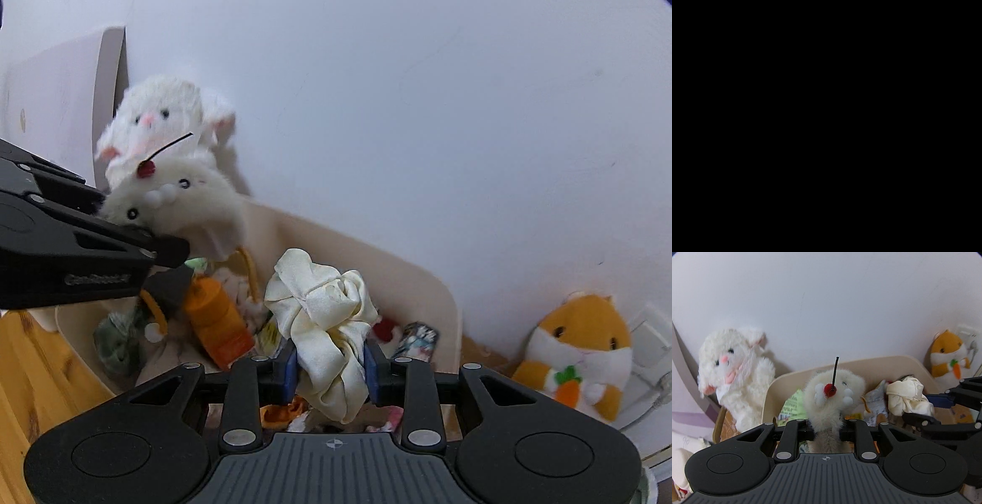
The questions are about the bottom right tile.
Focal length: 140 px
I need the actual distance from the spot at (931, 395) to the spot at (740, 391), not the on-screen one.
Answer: 347 millimeters
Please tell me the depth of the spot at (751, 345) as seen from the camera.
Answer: 255 millimeters
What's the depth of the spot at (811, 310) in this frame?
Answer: 246 millimeters
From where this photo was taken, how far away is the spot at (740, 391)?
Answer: 231 millimeters
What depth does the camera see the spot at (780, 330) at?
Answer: 264 millimeters
